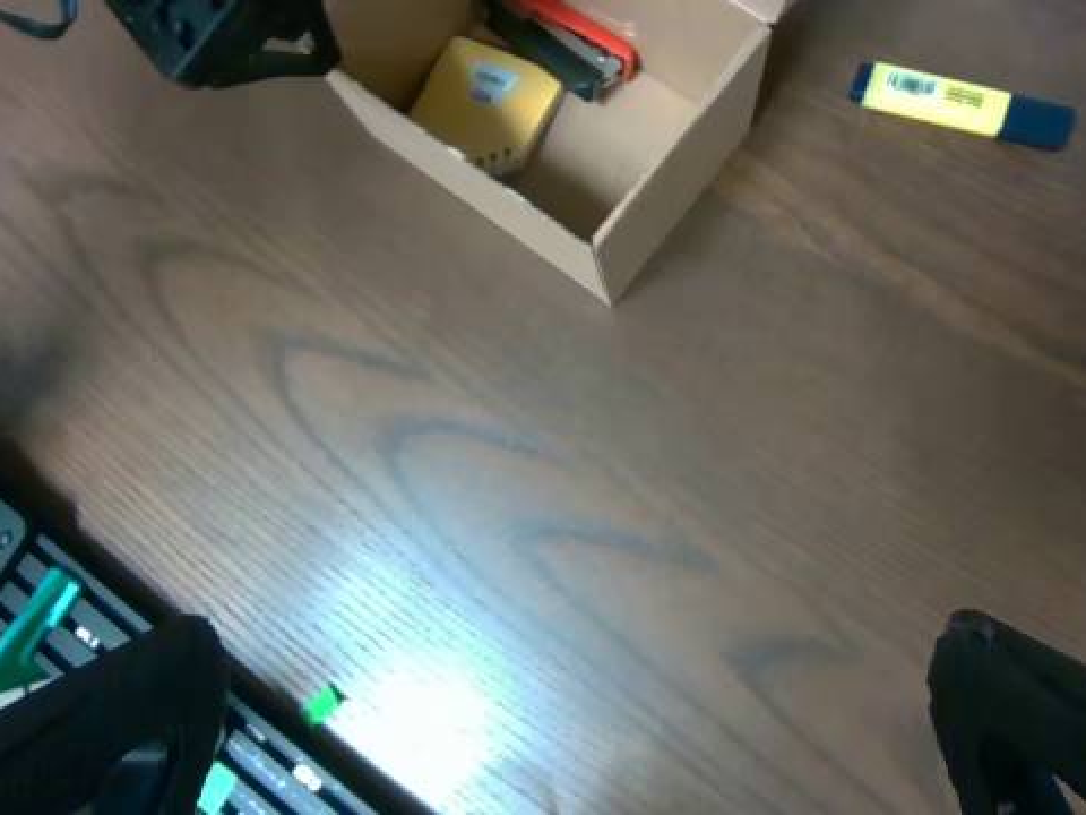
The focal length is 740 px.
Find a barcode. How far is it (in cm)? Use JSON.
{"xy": [908, 82], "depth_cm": 40.9}
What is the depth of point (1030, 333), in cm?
39.5
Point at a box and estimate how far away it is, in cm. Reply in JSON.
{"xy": [591, 193], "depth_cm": 43.8}
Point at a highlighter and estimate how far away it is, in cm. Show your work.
Position in the image: (1010, 116)
Edges: (856, 80), (1071, 131)
Apparent span = √((1071 − 856)² + (131 − 80)²) = 221 px
Real span ≈ 11.6 cm
Distance = focal length × real span / apparent span = 740 × 11.6 / 221 = 38.8 cm
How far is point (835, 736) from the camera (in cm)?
38.0
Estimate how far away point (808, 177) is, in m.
0.424
